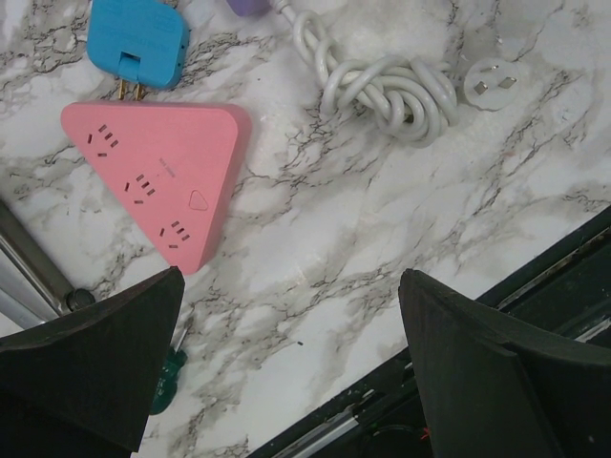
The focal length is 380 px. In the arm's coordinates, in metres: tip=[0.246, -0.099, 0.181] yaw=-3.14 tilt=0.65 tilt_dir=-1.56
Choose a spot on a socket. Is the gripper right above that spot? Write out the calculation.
Socket: at (168, 159)
Spot straight below the gripper: (301, 211)
Gap right in the picture ≈ -0.093 m
Gap up in the picture ≈ 0.045 m
Picture right, in the arm's axes = (cos(yaw), sin(yaw)) = (cos(-3.14), sin(-3.14)) = (-1.000, -0.002)
Picture up, in the arm's axes = (-sin(yaw), cos(yaw)) = (0.002, -1.000)
Move = gap right × picture right + gap up × picture up = -0.093 × (-1.000, -0.002) + 0.045 × (0.002, -1.000) = (0.093, -0.045) m
Target = tip + move = (0.246, -0.099) + (0.093, -0.045) = (0.339, -0.144) m
Length of the move = √(0.093² + (-0.045)²) = 0.103 m
Lined up (within 0.02 m)? 0.103 ≥ 0.02, so no
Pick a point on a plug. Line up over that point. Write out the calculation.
Plug: at (491, 88)
Spot straight below the gripper: (301, 211)
Gap right in the picture ≈ 0.143 m
Gap up in the picture ≈ 0.096 m
Picture right, in the arm's axes = (cos(yaw), sin(yaw)) = (cos(-3.14), sin(-3.14)) = (-1.000, -0.002)
Picture up, in the arm's axes = (-sin(yaw), cos(yaw)) = (0.002, -1.000)
Move = gap right × picture right + gap up × picture up = 0.143 × (-1.000, -0.002) + 0.096 × (0.002, -1.000) = (-0.143, -0.096) m
Target = tip + move = (0.246, -0.099) + (-0.143, -0.096) = (0.103, -0.195) m
Length of the move = √((-0.143)² + (-0.096)²) = 0.172 m
Already lined up (within 0.02 m)? 0.172 ≥ 0.02, so no
